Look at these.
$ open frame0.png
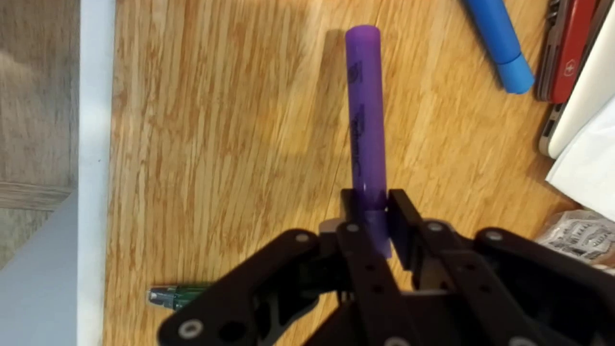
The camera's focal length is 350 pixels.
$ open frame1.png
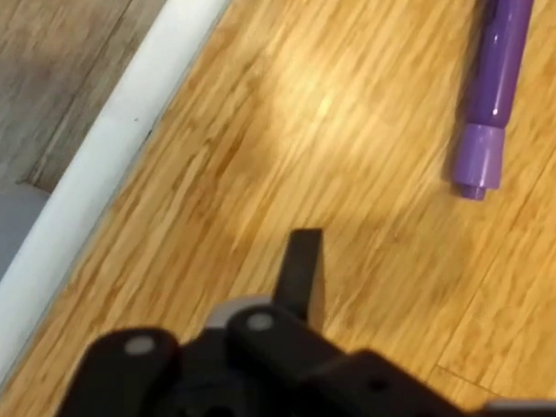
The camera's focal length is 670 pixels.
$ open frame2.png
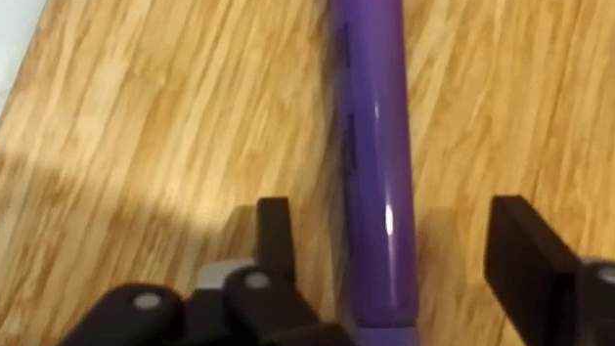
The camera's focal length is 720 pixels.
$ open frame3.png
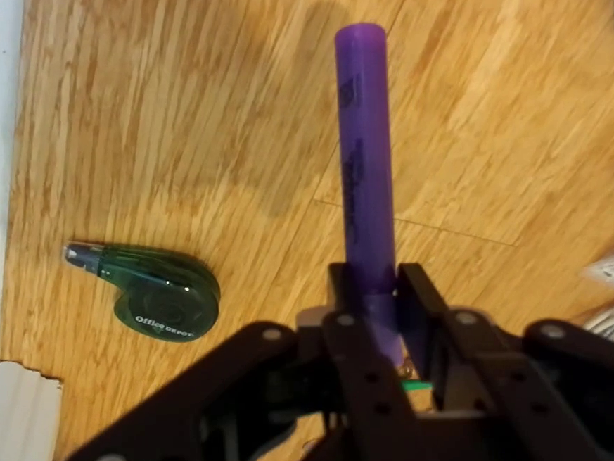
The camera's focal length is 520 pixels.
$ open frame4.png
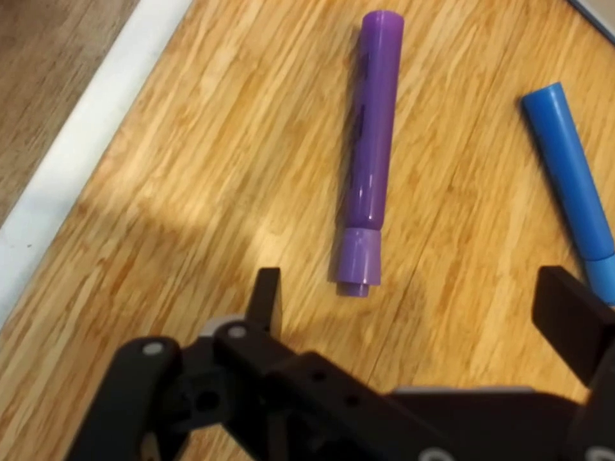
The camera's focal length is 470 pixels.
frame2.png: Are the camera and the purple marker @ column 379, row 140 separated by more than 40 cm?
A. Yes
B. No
B.
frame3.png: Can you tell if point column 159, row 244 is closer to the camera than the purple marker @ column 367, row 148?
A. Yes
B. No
B.
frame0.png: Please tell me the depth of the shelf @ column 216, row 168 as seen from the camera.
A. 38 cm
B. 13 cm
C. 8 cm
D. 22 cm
D.
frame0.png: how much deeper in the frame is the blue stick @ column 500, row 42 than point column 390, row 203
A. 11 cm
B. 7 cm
B.
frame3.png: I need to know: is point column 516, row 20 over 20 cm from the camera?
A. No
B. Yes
B.
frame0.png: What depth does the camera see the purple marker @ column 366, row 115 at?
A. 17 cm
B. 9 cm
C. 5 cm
A.
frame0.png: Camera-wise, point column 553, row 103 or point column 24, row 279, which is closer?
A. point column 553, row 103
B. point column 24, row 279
A.
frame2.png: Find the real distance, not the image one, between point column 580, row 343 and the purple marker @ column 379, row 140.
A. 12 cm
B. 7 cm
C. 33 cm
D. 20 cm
B.
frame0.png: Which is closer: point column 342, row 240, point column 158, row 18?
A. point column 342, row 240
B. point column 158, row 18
A.
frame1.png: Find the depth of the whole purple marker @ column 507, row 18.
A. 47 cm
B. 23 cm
B.
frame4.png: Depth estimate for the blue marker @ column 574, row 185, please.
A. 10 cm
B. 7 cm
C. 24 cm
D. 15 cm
C.
